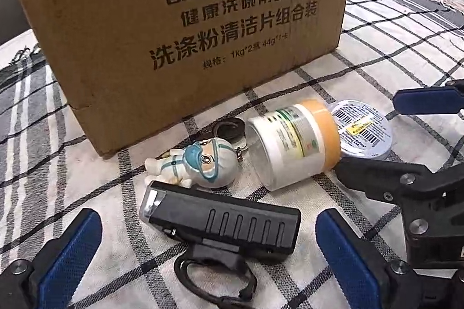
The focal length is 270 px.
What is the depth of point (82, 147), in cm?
18.3
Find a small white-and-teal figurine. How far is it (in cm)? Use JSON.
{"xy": [207, 162], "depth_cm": 13.4}
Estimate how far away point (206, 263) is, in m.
0.114
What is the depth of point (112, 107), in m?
0.149
